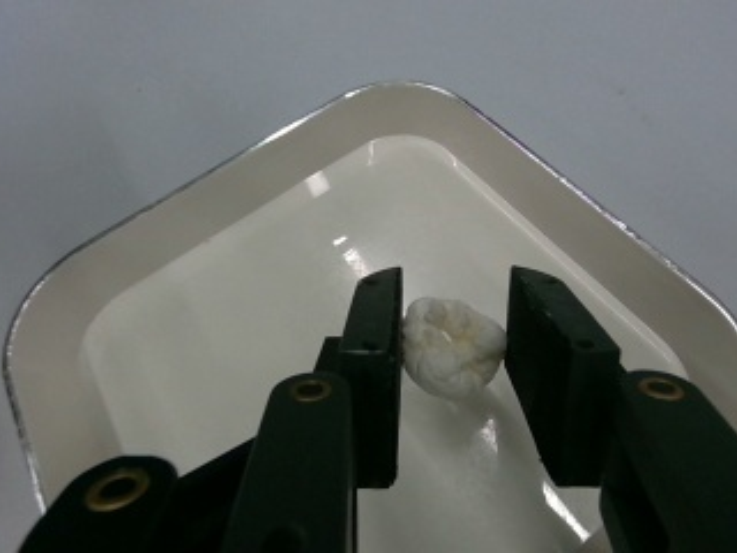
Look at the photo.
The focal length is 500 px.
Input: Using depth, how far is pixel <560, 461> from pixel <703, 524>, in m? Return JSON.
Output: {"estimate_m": 0.030}
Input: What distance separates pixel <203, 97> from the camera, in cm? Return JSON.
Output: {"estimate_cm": 21.2}
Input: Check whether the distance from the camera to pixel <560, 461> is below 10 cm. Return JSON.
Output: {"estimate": true}
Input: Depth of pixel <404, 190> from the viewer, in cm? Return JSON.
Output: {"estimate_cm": 16.5}
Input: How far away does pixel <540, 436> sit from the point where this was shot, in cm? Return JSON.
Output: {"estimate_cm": 8.1}
